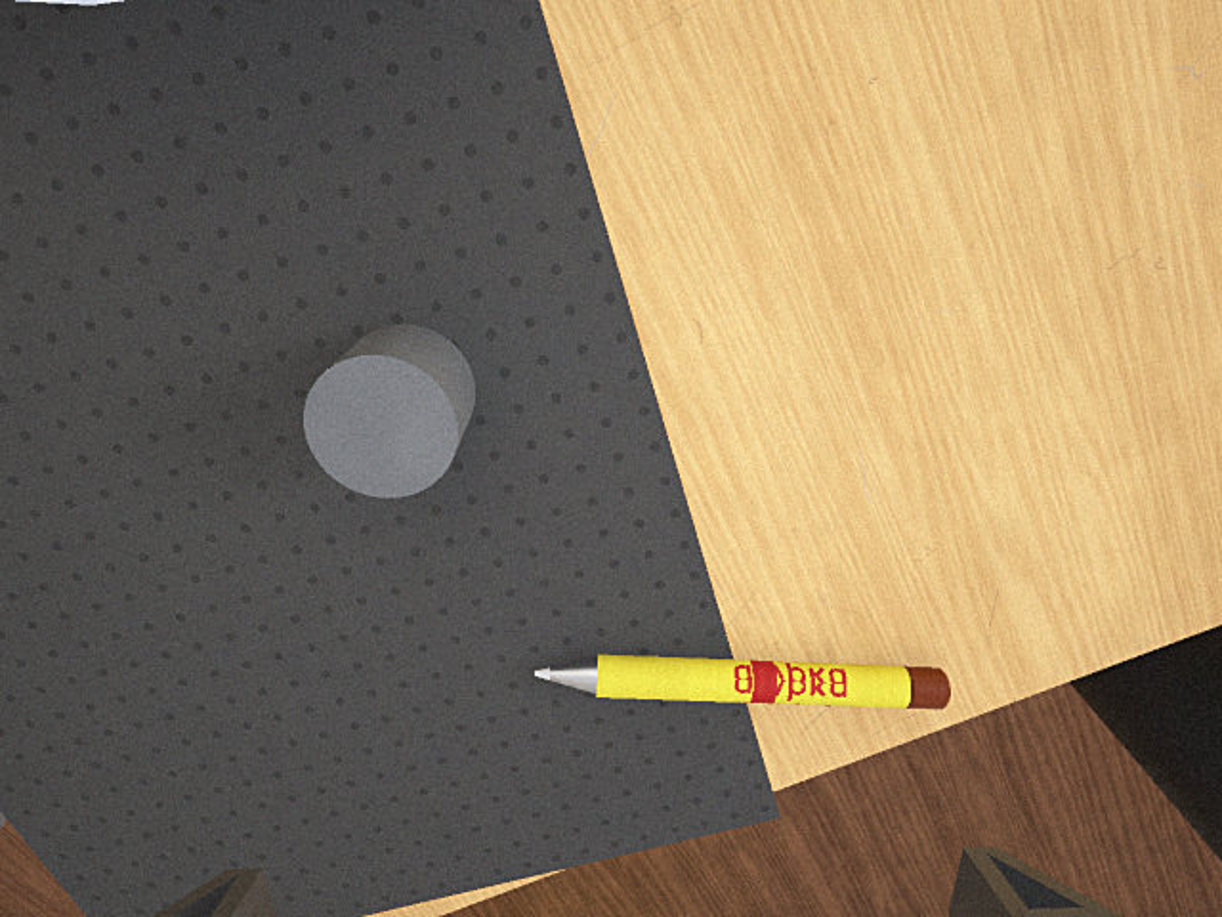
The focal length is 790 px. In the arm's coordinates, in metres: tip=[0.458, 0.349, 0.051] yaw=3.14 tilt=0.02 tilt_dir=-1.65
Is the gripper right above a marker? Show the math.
Marker: pixel (757, 681)
Going straight down, the gripper lands at: (602, 416)
Error right in the picture ≈ 0.044 m
Error up in the picture ≈ -0.081 m
Picture right, in the arm's axes = (cos(yaw), sin(yaw)) = (cos(3.14), sin(3.14)) = (-1.000, 0.002)
Picture up, in the arm's axes = (-sin(yaw), cos(yaw)) = (-0.002, -1.000)
Move = error right · picture right + error up · picture up = 0.044 · (-1.000, 0.002) + (-0.081) · (-0.002, -1.000) = (-0.044, 0.081) m
Target = tip + move = (0.458, 0.349) + (-0.044, 0.081) = (0.414, 0.430) m
Length of the move = √((-0.044)² + 0.081²) = 0.092 m
Lined up (within 0.02 m)? 0.092 ≥ 0.02, so no
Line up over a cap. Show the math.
Cap: pixel (390, 411)
Going straight down, the gripper lands at: (602, 416)
Error right in the picture ≈ -0.049 m
Error up in the picture ≈ 0.013 m
Picture right, in the arm's axes = (cos(yaw), sin(yaw)) = (cos(3.14), sin(3.14)) = (-1.000, 0.002)
Picture up, in the arm's axes = (-sin(yaw), cos(yaw)) = (-0.002, -1.000)
Move = error right · picture right + error up · picture up = -0.049 · (-1.000, 0.002) + 0.013 · (-0.002, -1.000) = (0.049, -0.013) m
Target = tip + move = (0.458, 0.349) + (0.049, -0.013) = (0.507, 0.336) m
Length of the move = √(0.049² + (-0.013)²) = 0.051 m
Lined up already (within 0.02 m)? 0.051 ≥ 0.02, so no
